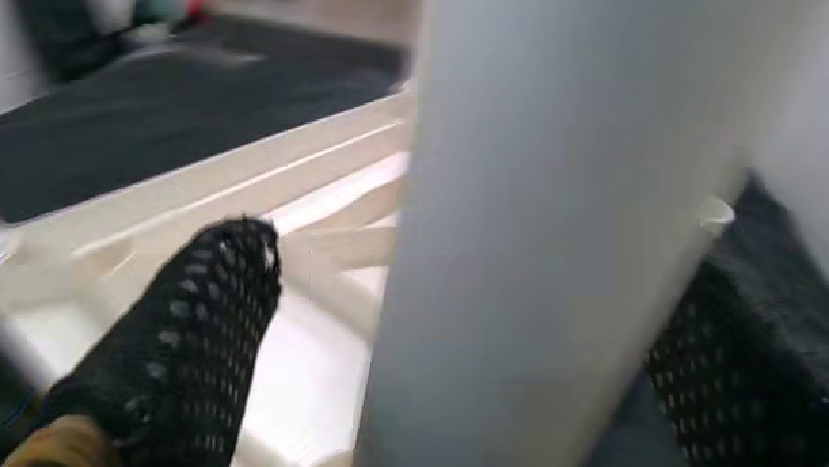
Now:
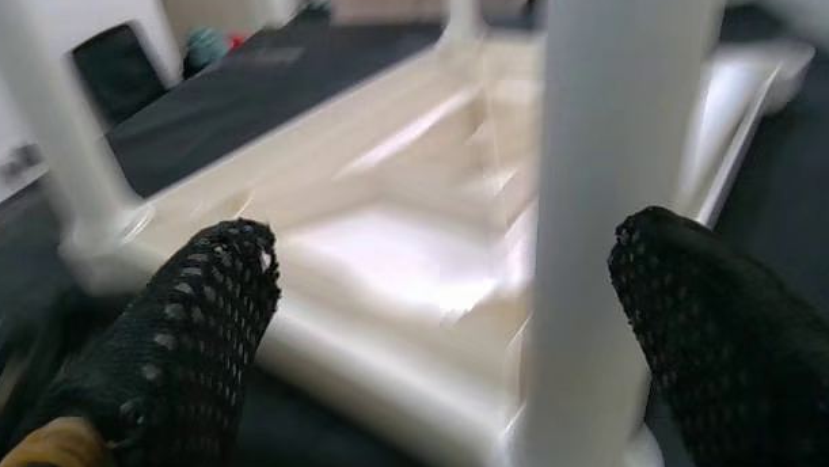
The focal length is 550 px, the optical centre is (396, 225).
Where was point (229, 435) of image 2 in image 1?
on the gripper
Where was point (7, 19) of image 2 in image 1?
out of view
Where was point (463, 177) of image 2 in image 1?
[367, 272]
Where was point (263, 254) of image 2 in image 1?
on the gripper
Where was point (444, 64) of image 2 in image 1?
[393, 121]
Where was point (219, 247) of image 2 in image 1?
on the gripper
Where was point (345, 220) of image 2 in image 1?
hidden
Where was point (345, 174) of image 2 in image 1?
hidden
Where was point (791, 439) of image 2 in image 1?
on the gripper
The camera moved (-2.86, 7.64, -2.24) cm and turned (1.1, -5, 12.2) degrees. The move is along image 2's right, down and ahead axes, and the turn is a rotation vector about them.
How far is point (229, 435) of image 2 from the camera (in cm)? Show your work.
Same point in image 1: it moves with the camera, so can't triangulate
Depth by eye ≈ 7.4 cm
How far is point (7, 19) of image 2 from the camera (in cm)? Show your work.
Same point in image 1: out of view, so can't triangulate
Depth by eye ≈ 28.7 cm
